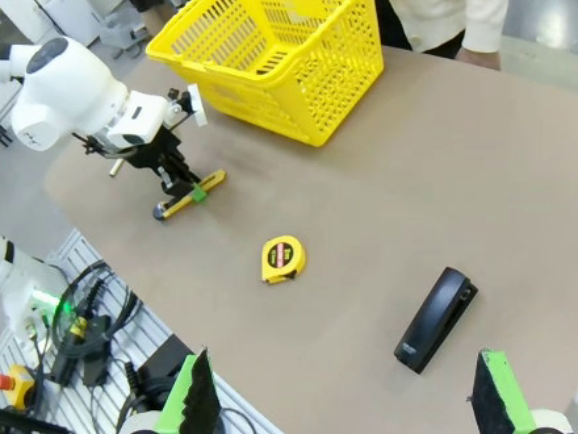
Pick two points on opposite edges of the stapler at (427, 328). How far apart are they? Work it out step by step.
Actual size ≈ 11.4 cm
Edges: (403, 364), (465, 275)
Apparent size = √((465 - 403)² + (364 - 275)²) = 108 px
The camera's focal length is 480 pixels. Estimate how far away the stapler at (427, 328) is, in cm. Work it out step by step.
Depth = focal length × actual size / apparent size = 480 × 11.4 / 108 = 50.7 cm
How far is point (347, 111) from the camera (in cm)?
73.3
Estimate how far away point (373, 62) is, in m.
0.729
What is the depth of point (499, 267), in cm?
53.7
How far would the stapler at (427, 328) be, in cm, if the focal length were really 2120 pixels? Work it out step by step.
Depth = focal length × actual size / apparent size = 2120 × 11.4 / 108 = 223.8 cm
